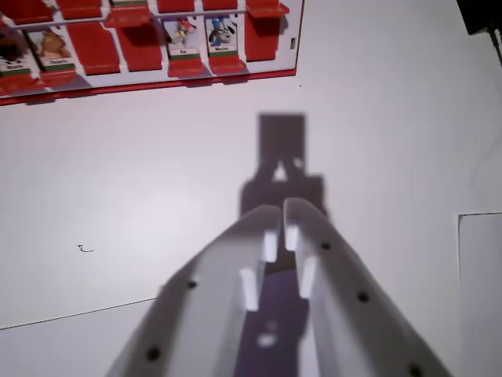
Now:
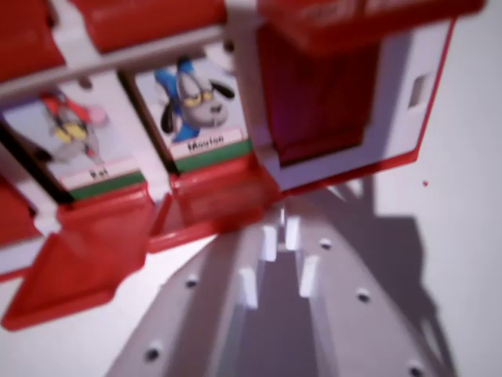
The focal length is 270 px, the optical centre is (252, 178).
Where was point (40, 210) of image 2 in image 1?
[163, 58]
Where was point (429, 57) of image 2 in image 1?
[295, 31]
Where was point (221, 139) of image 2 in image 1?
[227, 48]
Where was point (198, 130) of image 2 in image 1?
[220, 43]
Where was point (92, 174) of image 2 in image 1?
[181, 51]
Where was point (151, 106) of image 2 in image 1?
[208, 30]
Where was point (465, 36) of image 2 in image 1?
[325, 31]
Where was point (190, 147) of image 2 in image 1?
[216, 49]
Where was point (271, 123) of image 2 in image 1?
[245, 43]
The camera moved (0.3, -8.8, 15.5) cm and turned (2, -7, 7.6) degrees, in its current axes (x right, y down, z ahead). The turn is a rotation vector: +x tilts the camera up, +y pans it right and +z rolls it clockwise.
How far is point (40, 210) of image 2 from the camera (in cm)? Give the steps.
Match in image 1: (163, 58)
Lens distortion: small
With the camera's turn undone = (163, 58) rotated by (-2, 7, -7.6) degrees = (186, 83)
Disparity in x = 186 - 40 = 146 px
Pixels from centre = 186 - 252 = -66 px
Depth = (focal length × move right - pixels from centre × move ahead) / disparity = (270 × 0.3 - (-66) × 15.5) / 146 = (81 - (-1023)) / 146 = 1104 / 146 = 7.6 cm
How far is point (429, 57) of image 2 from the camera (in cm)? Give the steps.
Match in image 1: (295, 31)
Lens distortion: small
With the camera's turn undone = (295, 31) rotated by (-2, 7, -7.6) degrees = (309, 33)
Disparity in x = 309 - 429 = -120 px
Pixels from centre = 309 - 252 = 57 px
Depth = (focal length × move right - pixels from centre × move ahead) / disparity = (270 × 0.3 - 57 × 15.5) / (-120) = (81 - 883.5) / (-120) = -802.5 / (-120) = 6.7 cm
